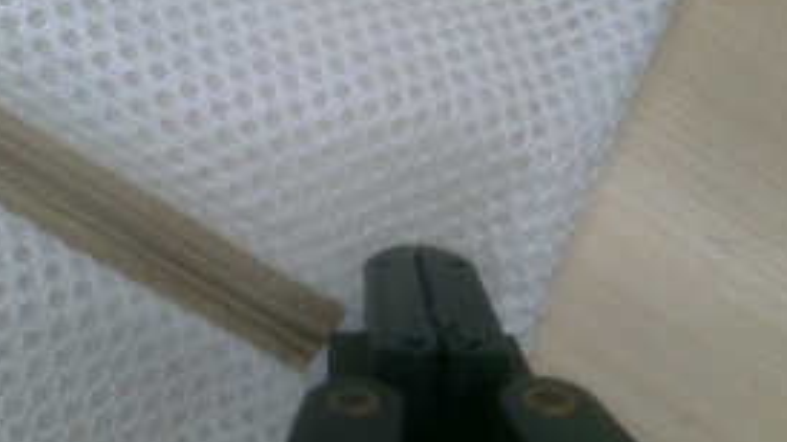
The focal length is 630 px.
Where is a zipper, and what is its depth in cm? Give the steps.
Pixel: (33, 202)
Edges: (7, 205), (48, 135)
Span in pixels = sqrt((48 - 7)^2 + (205 - 135)^2) = 81 px
True span ≈ 1.3 cm
Depth = focal length * true span / span in pixels = 630 * 1.3 / 81 = 10.1 cm
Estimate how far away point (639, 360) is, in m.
0.14
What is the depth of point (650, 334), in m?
0.14
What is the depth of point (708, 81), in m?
0.14
